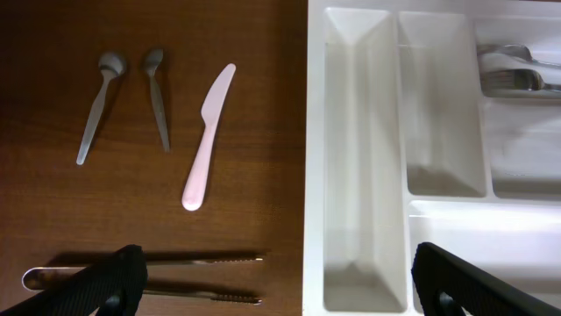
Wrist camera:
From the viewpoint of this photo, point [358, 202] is 305 mm away.
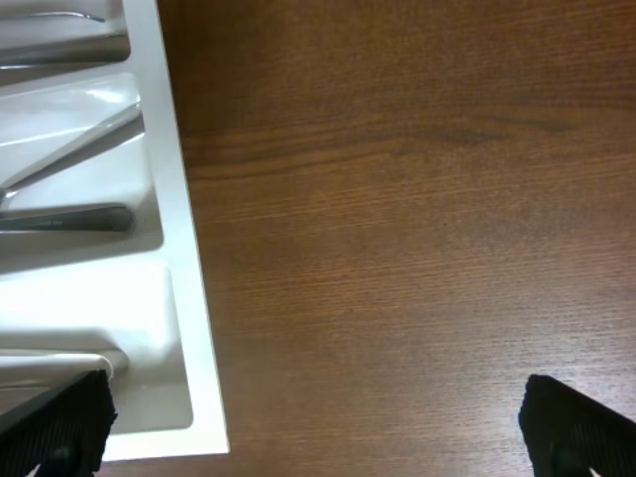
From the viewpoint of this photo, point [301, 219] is 279 mm away.
